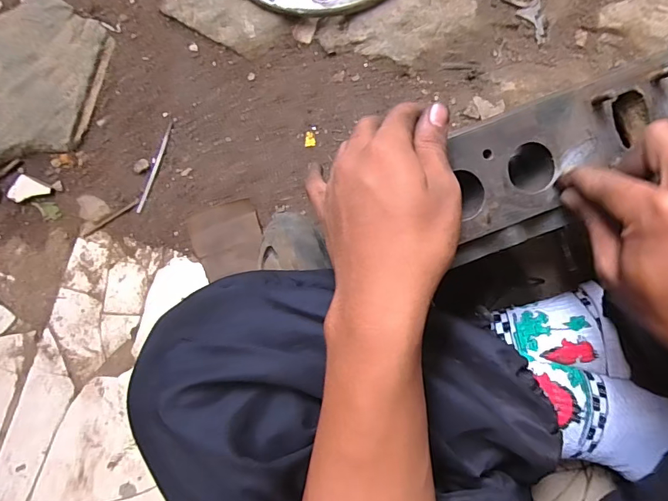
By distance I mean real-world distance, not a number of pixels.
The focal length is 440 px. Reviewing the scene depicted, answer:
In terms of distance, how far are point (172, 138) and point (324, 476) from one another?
15.67 inches

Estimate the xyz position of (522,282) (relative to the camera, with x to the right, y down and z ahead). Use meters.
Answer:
(0.201, 0.034, 0.467)

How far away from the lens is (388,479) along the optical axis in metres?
0.228

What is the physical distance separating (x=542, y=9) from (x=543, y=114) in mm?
277

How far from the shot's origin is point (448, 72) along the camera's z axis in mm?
492

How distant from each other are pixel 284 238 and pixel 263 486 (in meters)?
0.201

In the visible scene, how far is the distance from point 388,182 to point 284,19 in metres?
0.343

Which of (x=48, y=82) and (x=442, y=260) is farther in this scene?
(x=48, y=82)

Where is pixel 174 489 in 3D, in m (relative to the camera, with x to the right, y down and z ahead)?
(-0.098, 0.147, 0.268)

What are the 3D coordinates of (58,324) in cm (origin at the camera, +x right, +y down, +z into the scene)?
(-29.5, 7.9, 46.8)

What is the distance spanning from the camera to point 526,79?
0.492 meters

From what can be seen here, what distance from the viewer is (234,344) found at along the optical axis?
0.866ft

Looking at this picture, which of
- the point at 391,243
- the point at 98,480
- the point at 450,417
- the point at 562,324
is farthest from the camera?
the point at 98,480

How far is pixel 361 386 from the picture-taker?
22.5 cm

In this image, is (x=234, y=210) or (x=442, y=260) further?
(x=234, y=210)

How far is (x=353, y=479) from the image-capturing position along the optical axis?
0.226 metres

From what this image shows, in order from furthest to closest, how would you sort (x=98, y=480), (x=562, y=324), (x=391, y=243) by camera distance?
(x=98, y=480), (x=562, y=324), (x=391, y=243)

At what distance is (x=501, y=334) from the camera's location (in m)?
0.414

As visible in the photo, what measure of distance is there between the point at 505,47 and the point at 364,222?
381 millimetres

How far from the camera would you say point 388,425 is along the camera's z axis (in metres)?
0.228

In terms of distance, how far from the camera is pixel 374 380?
8.76 inches

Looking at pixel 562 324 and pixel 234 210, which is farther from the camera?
pixel 234 210

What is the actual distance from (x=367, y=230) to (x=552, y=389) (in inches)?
9.49
